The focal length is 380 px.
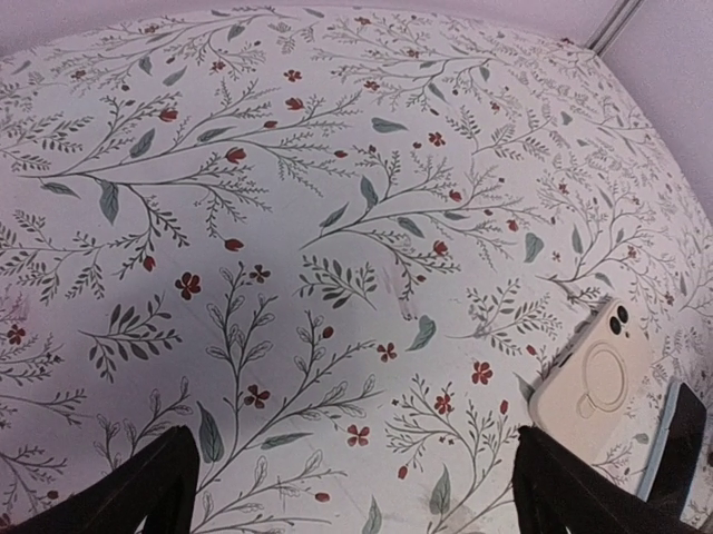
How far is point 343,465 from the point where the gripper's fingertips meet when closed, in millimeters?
121

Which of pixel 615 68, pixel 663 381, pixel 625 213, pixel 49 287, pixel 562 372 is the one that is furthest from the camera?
pixel 615 68

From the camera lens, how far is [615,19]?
19.72 inches

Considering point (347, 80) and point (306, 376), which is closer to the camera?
point (306, 376)

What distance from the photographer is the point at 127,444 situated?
0.171m

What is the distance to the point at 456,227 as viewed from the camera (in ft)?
0.925

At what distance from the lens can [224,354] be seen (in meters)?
0.207

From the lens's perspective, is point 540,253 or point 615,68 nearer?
point 540,253

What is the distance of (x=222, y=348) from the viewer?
8.19 inches

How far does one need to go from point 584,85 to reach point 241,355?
0.583 meters

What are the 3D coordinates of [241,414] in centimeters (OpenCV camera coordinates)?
(-6.3, 8.6, 19.5)

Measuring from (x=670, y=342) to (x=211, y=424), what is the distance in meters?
0.422

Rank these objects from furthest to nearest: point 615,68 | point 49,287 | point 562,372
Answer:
point 615,68 > point 562,372 > point 49,287

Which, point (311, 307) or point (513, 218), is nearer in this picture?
point (311, 307)

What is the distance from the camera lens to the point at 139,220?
0.227 metres

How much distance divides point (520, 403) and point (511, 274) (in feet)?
0.323

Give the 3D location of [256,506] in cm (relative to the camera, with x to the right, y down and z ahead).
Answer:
(-5.3, 13.5, 17.5)

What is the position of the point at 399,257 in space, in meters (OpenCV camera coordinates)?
(0.032, -0.003, 0.260)

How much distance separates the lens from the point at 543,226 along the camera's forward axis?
30.6 cm

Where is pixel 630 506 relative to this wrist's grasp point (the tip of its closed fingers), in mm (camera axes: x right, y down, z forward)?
(53, -4, -45)

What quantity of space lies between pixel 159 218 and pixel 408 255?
0.172 m

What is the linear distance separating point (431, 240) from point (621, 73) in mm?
639

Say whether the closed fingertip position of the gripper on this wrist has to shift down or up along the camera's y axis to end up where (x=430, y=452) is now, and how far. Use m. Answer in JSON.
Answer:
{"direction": "down", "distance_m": 0.064}

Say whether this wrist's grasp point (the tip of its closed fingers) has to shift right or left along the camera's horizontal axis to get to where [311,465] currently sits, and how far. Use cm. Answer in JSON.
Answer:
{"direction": "left", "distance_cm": 2.4}

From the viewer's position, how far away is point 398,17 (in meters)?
0.405

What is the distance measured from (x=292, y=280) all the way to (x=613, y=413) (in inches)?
10.39

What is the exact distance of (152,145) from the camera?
253 millimetres
